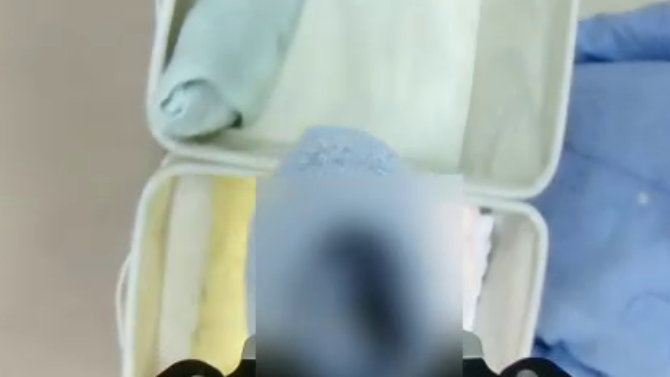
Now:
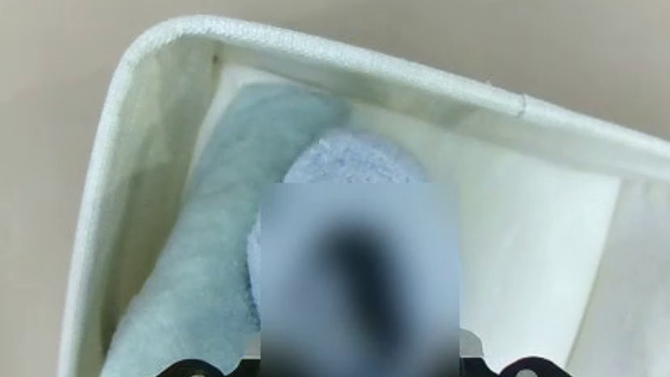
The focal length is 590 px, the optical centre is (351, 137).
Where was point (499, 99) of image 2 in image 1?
out of view
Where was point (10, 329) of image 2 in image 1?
[58, 116]
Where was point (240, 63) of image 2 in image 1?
out of view
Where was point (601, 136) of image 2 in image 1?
out of view
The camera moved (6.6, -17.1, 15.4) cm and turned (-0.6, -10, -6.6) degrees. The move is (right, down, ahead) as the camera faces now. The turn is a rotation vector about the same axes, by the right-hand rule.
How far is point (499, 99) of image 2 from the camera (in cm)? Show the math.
Same point in image 1: out of view, so can't triangulate
Depth ≈ 19.4 cm
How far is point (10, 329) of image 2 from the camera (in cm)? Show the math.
Same point in image 1: (58, 116)
Lens distortion: too large to triangulate
Depth ≈ 32.7 cm
